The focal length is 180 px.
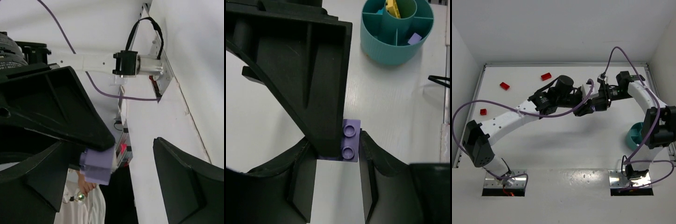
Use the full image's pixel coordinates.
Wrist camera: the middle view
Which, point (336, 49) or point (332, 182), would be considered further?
point (332, 182)

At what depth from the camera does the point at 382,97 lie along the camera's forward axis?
1.379 ft

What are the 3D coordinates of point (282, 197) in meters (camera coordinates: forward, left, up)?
(0.065, 0.020, -0.030)

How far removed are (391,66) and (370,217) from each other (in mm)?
411

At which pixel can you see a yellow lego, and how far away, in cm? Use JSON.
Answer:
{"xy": [393, 8], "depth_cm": 33.5}

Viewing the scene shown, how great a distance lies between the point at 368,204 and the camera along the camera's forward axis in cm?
7.8

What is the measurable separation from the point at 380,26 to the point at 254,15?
353mm

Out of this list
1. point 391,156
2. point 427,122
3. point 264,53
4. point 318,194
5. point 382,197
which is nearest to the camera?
point 382,197

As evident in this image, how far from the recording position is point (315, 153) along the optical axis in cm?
12.6

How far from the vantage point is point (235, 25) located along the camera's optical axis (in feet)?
0.342

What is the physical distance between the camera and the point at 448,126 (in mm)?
388

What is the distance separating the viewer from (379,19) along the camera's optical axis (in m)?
0.383

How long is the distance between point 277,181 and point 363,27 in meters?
0.379

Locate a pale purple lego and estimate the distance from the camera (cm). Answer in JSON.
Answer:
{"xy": [413, 38], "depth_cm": 38.8}

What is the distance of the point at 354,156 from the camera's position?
13.0 cm

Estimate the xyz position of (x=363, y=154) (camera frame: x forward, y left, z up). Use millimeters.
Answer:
(98, -14, -23)

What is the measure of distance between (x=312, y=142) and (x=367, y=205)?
0.160 feet

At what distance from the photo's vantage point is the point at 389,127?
0.400 m

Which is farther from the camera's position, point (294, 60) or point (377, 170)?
point (294, 60)
